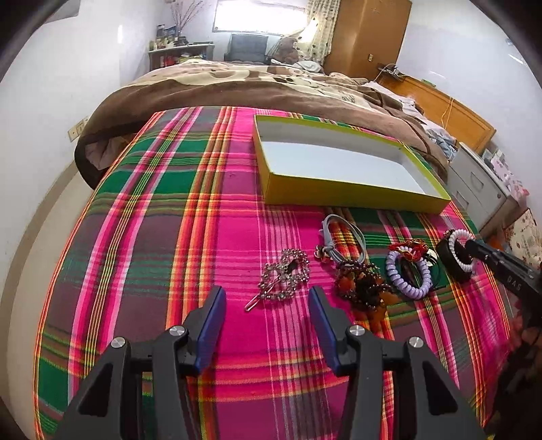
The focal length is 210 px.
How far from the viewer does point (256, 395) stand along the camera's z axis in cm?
9.4

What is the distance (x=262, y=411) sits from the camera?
8.8cm

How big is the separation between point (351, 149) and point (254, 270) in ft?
0.886

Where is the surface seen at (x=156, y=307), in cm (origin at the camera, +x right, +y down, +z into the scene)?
(-7.3, 4.6, 11.6)

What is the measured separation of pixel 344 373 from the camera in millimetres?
63

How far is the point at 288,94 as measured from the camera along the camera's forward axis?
669mm

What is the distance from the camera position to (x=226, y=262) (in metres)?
0.146

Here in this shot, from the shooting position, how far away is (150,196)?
17.4cm

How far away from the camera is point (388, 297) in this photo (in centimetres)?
12.3

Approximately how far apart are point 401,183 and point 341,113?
57.1cm

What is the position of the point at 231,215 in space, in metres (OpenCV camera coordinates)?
(-0.032, -0.018, 0.174)

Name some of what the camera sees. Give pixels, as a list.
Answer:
- silver chain (285, 276)

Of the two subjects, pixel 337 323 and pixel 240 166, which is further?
pixel 240 166

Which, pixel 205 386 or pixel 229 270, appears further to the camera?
pixel 229 270

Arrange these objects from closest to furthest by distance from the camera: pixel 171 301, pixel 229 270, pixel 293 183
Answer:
pixel 171 301
pixel 229 270
pixel 293 183

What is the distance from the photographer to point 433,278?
0.165 meters

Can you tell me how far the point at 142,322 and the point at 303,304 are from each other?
0.107 m

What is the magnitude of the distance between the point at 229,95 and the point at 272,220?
2.096 ft
